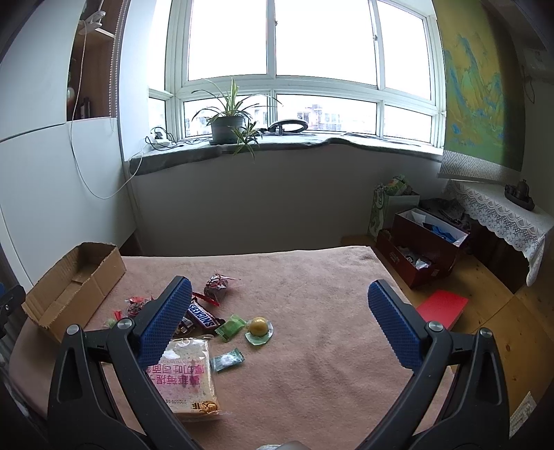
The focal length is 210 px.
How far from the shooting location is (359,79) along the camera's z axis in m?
1.370

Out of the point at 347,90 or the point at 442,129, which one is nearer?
the point at 347,90

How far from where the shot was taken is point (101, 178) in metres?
0.583

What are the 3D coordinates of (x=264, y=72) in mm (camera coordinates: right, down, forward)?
(-101, -1062, 1288)

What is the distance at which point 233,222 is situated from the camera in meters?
0.885

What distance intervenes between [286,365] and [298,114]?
61.52 inches

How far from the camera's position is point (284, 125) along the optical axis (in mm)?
1249

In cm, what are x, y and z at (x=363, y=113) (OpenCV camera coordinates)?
(69.2, -85.7, 148.9)

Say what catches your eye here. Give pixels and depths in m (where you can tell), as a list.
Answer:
- red book [441,306]: 0.520 m
- large bread packet [185,377]: 0.172 m
- yellow ball sweet [258,327]: 0.273 m
- potted plant [227,125]
- table [311,363]: 0.228 m
- empty cardboard box [74,280]

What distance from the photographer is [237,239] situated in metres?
0.920

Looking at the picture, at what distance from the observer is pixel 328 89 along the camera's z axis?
136.1 cm

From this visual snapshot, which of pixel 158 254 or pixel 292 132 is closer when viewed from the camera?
pixel 158 254

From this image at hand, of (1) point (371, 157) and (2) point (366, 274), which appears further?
(1) point (371, 157)

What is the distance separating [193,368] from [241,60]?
1.694m

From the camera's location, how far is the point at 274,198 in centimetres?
86.7

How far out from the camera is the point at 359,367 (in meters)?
0.213

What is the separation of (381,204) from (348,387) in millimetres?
820

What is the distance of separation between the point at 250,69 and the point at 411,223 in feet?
4.677
